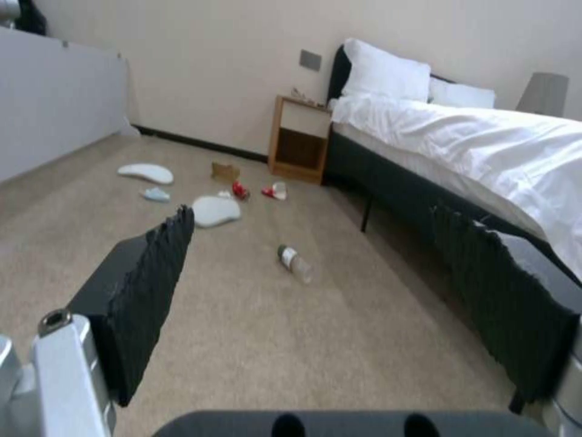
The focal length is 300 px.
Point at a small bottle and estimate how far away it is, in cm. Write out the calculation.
Position in the image: (288, 254)
Opposite edges: (279, 247), (311, 279)
Apparent size = √((311 - 279)² + (279 - 247)²) = 45 px
Physical size ≈ 16.5 cm
Depth = focal length × physical size / apparent size = 300 × 16.5 / 45 = 110.0 cm
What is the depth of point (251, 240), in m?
1.260
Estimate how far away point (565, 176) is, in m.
0.675
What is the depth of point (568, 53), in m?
2.870
